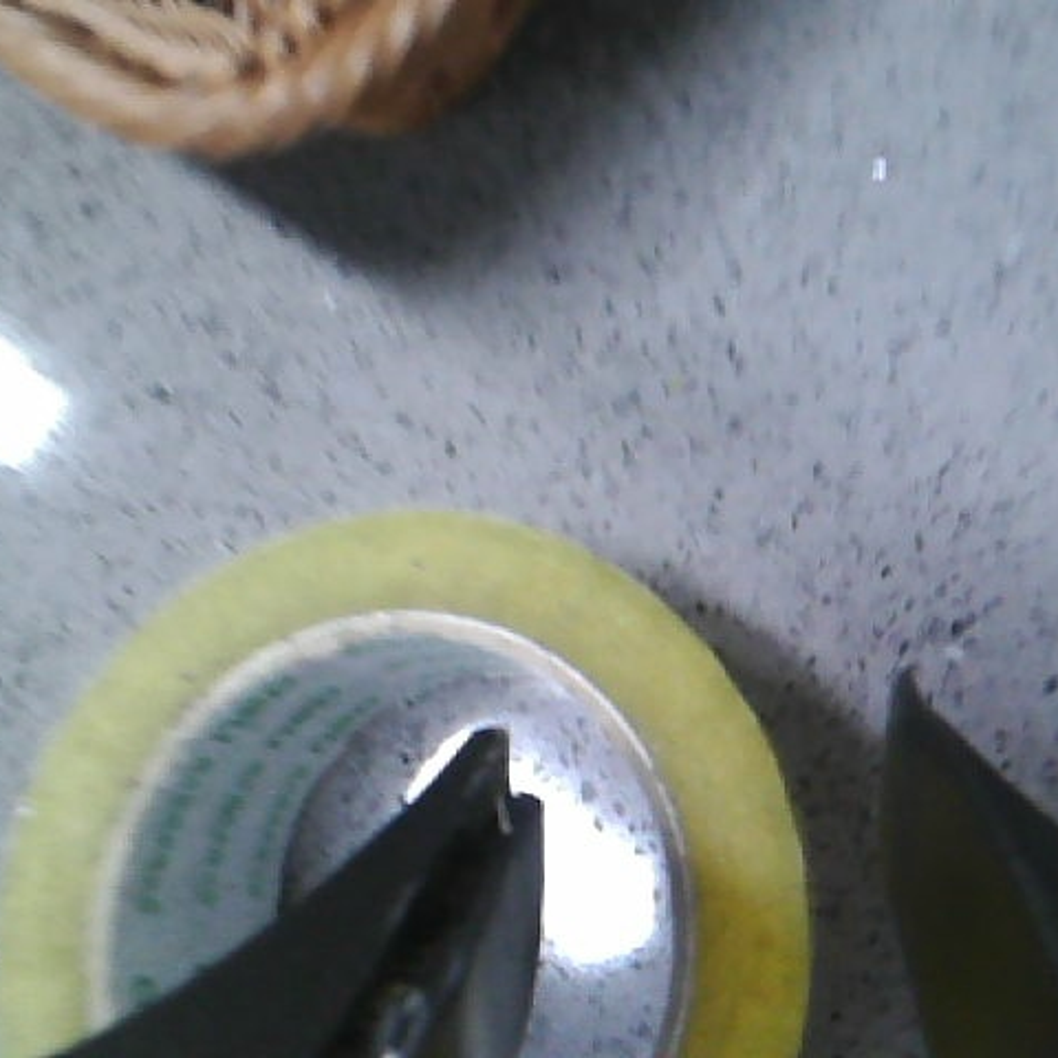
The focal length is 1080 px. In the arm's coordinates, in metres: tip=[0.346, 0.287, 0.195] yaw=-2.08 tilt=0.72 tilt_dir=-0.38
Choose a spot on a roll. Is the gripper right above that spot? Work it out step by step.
Roll: pixel (735, 838)
Spot straight below the gripper: (735, 820)
Offset right in the image ≈ 0.000 m
Offset up in the image ≈ -0.002 m
Image right, in the arm's axes = (cos(yaw), sin(yaw)) = (cos(-2.08), sin(-2.08)) = (-0.487, -0.873)
Image up, in the arm's axes = (-sin(yaw), cos(yaw)) = (0.873, -0.487)
Move = offset right * image right + offset up * image up = 0.000 * (-0.487, -0.873) + (-0.002) * (0.873, -0.487) = (-0.002, 0.001) m
Target = tip + move = (0.346, 0.287) + (-0.002, 0.001) = (0.344, 0.288) m
Length of the move = sqrt((-0.002)^2 + 0.001^2) = 0.002 m
Lined up (within 0.02 m)? 0.002 < 0.02, so yes
